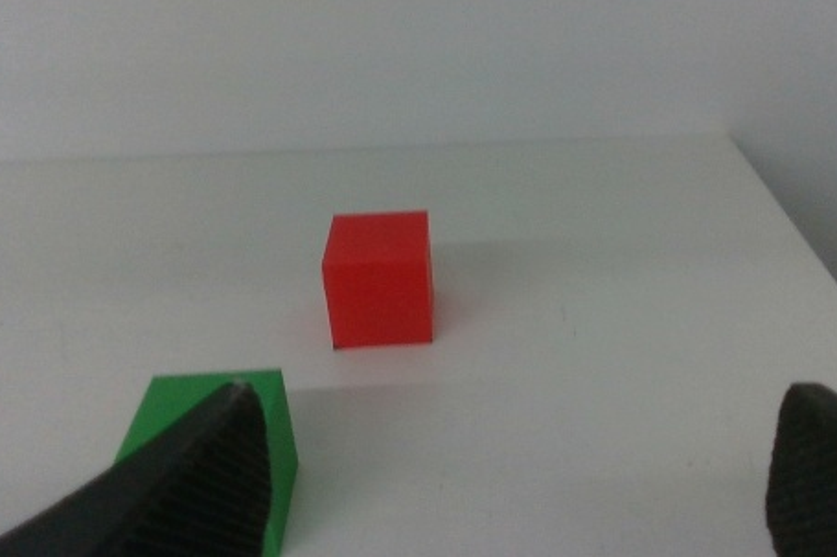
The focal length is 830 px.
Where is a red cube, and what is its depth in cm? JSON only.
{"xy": [378, 278], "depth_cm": 39.2}
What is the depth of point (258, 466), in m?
0.11
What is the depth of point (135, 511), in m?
0.08
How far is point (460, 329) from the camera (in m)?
0.42
